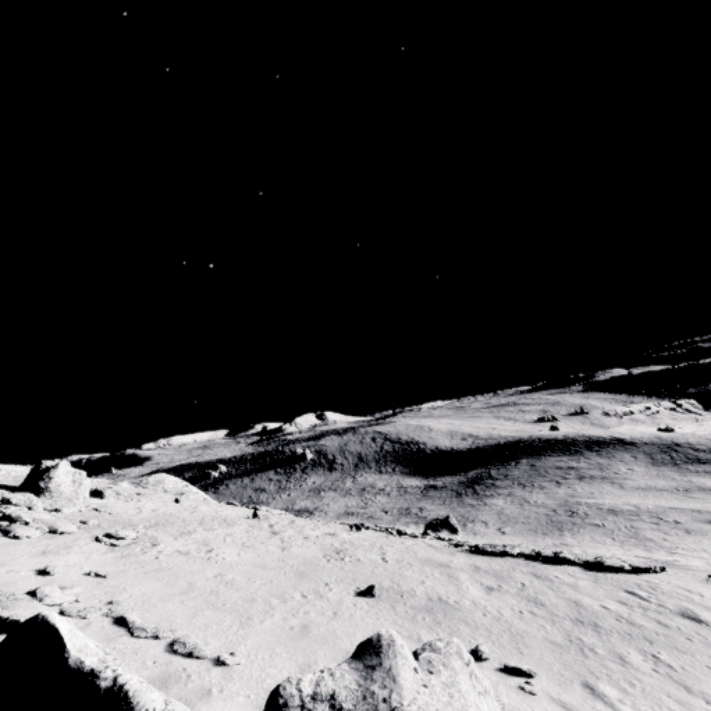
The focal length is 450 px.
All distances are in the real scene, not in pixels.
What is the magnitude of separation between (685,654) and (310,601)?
10652 mm

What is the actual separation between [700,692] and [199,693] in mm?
11234

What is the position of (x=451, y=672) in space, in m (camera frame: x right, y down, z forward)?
(1.20, 3.98, 5.23)

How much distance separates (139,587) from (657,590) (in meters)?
18.2

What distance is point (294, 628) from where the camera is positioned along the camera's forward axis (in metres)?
11.3

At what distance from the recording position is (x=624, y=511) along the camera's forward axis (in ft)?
133

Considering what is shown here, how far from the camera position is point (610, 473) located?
2382 inches

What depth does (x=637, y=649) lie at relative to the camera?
11.5 meters

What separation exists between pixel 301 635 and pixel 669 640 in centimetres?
1064

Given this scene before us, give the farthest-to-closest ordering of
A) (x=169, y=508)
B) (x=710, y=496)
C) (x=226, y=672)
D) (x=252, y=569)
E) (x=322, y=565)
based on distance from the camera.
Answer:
(x=710, y=496) → (x=169, y=508) → (x=322, y=565) → (x=252, y=569) → (x=226, y=672)

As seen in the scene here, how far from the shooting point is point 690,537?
31.0m

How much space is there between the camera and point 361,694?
4.64m

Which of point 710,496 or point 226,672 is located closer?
point 226,672

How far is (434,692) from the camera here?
488cm

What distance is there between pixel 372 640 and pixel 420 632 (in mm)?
8032

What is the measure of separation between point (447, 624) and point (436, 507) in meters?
50.6

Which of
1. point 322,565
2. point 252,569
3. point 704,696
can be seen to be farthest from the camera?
point 322,565

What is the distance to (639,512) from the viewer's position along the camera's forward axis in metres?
39.6

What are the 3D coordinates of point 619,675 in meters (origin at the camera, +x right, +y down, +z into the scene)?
(6.57, 8.00, 10.22)

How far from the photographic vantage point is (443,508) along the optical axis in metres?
58.1

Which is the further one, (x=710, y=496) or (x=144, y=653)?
(x=710, y=496)

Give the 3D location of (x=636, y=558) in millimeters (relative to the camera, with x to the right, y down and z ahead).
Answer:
(18195, 13279, 27040)

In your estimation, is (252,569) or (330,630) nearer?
(330,630)
